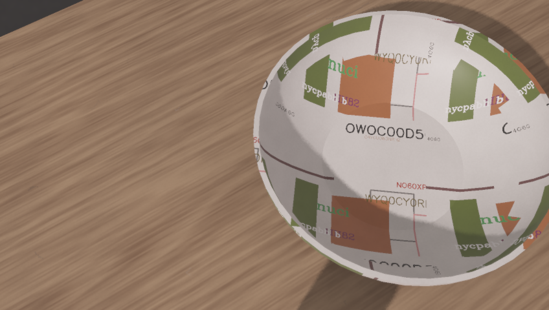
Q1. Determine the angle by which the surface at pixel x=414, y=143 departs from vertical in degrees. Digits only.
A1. 90

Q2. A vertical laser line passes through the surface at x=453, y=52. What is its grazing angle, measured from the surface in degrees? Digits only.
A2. 32

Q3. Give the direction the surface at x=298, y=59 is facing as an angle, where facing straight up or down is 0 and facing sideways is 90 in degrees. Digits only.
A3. 72

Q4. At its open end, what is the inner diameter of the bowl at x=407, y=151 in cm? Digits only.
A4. 13.0

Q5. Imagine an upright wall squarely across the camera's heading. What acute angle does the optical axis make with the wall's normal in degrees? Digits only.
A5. 64

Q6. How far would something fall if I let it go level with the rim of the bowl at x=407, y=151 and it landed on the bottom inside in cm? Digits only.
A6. 3.4

